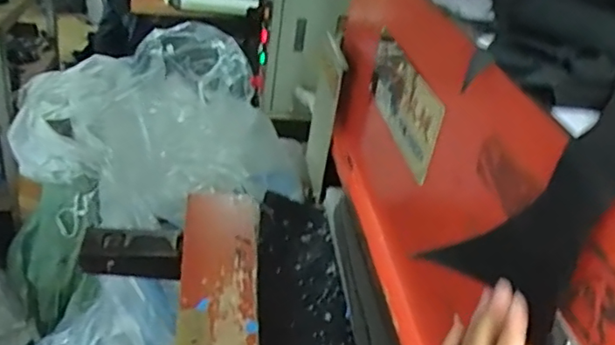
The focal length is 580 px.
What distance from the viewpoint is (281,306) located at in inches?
31.65

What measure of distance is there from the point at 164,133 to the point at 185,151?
0.244ft

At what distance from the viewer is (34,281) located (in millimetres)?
1511

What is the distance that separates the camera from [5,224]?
67.25 inches

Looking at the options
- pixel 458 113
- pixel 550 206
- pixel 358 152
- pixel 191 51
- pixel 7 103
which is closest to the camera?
pixel 550 206

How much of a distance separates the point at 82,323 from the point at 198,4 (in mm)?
868

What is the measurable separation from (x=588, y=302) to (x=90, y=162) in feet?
4.269

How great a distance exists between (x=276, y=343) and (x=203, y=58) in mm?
1045

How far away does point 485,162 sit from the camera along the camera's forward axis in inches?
21.45

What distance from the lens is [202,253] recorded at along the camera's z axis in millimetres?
848

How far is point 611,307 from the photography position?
14.53 inches

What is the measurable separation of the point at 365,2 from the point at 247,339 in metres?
0.783

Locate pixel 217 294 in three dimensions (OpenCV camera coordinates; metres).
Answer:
(-0.124, 0.167, 0.788)

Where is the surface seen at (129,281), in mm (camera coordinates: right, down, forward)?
(-318, 195, 1031)

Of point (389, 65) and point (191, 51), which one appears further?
point (191, 51)

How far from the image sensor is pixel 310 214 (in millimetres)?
982

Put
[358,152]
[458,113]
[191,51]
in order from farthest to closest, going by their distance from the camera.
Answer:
[191,51] → [458,113] → [358,152]

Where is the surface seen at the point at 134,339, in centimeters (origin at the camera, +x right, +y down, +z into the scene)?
(-32.0, 30.8, 106.2)

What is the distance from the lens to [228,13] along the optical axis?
63.97 inches

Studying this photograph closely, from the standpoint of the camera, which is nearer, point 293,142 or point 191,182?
point 191,182

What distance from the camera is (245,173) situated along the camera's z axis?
3.455ft

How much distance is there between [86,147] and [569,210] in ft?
4.088

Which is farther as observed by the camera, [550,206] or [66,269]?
[66,269]
